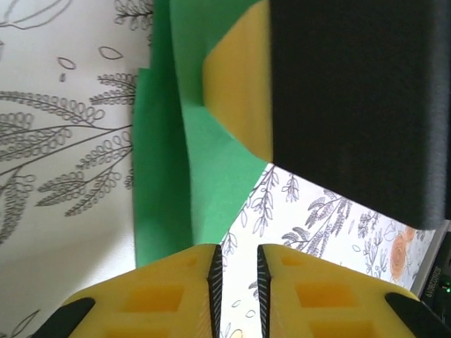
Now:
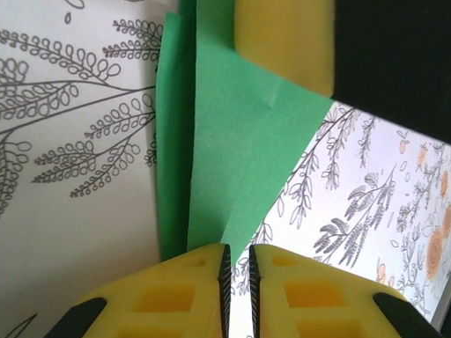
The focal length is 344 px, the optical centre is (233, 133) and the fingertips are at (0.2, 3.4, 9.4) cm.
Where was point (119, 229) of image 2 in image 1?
[104, 240]
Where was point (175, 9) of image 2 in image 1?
[148, 61]
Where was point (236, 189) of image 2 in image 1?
[203, 204]
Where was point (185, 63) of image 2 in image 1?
[157, 105]
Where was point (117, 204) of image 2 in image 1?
[102, 220]
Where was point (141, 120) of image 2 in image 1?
[121, 152]
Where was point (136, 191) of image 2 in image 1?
[117, 209]
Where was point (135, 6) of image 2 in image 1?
[115, 63]
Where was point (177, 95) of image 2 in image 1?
[150, 131]
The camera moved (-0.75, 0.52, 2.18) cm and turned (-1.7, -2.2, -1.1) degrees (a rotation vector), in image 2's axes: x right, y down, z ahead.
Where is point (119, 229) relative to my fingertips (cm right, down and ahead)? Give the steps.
Match in image 1: (104, 240)
Lens distortion: small
With the camera's turn undone = (104, 240) rotated by (1.7, 2.2, 1.1) degrees = (118, 225)
Parallax in y = 225 − 229 = -4 px, too small to triangulate
Depth ≈ 7.9 cm
Right of the camera = (x − centre x) × depth ÷ focal length = (119 − 233) × 7.9 ÷ 344 = -2.6 cm
Down from the camera = (y − centre y) × depth ÷ focal length = (229 − 133) × 7.9 ÷ 344 = 2.2 cm
From the fingertips = (right, down, depth) − fingertips = (-2.6, 2.2, 7.9) − (0.2, 3.4, 9.4) = (-2.8, -1.2, -1.5) cm
Would closing now pinch that exact spot? maybe
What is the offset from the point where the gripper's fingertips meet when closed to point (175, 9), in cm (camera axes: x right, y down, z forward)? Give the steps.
Match in image 1: (148, 61)
Lens distortion: small
With the camera's turn undone = (148, 61) rotated by (1.7, 2.2, 1.1) degrees = (163, 49)
Parallax in y = 49 − 9 = 40 px
Pixels from centre = 49 − 133 = -84 px
Depth = (focal length × move down − pixels from centre × move ahead) ÷ parallax = (344 × 0.52 − (-84) × 2.18) ÷ 40 = (178.88 − (-183.12)) ÷ 40 = 362 ÷ 40 = 9.1 cm
Right of the camera = (x − centre x) × depth ÷ focal length = (175 − 233) × 9.1 ÷ 344 = -1.5 cm
Down from the camera = (y − centre y) × depth ÷ focal length = (9 − 133) × 9.1 ÷ 344 = -3.3 cm
From the fingertips = (right, down, depth) − fingertips = (-1.5, -3.3, 9.1) − (0.2, 3.4, 9.4) = (-1.7, -6.7, -0.3) cm
Would closing now pinch that exact spot? no
